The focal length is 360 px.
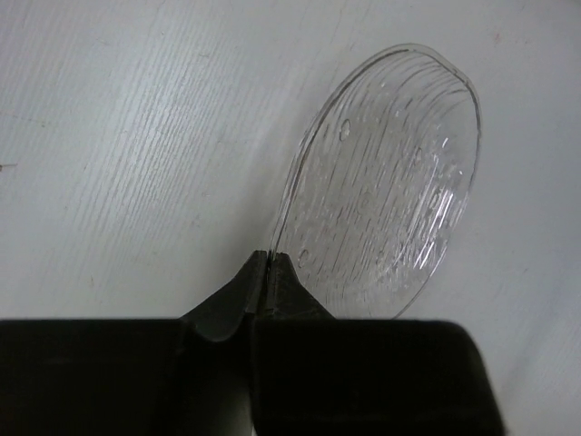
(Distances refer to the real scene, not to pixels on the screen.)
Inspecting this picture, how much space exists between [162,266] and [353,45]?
0.559 feet

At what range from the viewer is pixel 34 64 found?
0.596 feet

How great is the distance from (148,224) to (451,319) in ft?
0.686

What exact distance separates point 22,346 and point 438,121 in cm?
23.6

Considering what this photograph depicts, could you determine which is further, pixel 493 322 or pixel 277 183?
pixel 493 322

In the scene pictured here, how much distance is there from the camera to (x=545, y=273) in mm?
253

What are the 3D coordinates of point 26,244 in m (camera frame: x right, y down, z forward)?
(-0.142, 0.013, 0.195)

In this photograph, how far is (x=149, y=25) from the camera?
18.7cm

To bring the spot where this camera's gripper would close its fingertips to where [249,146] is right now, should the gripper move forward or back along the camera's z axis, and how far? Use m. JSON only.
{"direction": "forward", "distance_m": 0.056}

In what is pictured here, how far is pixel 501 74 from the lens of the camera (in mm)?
223

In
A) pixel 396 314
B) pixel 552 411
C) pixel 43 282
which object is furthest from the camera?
pixel 552 411

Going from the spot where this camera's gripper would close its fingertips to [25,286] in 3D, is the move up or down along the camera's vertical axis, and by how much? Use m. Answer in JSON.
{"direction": "down", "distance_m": 0.020}

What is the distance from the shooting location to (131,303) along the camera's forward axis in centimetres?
20.9

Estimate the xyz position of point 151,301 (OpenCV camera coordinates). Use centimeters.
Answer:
(-7.9, 4.7, 21.1)

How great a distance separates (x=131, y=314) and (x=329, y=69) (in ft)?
0.606

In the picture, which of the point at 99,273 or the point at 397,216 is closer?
the point at 99,273

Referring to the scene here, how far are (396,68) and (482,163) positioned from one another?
8.5 centimetres

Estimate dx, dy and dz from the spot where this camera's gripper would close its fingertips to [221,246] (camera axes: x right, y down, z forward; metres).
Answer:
(-0.032, -0.002, 0.063)

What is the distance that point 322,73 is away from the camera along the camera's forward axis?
0.674ft

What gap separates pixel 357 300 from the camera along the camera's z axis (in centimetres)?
22.9

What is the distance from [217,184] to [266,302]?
127mm

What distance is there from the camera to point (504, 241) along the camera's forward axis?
0.797ft

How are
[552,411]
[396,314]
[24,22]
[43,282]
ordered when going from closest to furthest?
[24,22] → [43,282] → [396,314] → [552,411]

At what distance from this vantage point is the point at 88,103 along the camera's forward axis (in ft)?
0.619

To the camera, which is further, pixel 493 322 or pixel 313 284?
pixel 493 322

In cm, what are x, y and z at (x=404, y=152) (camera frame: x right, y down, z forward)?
(7.4, -4.3, 21.9)

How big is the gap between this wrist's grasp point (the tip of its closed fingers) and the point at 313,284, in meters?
0.078
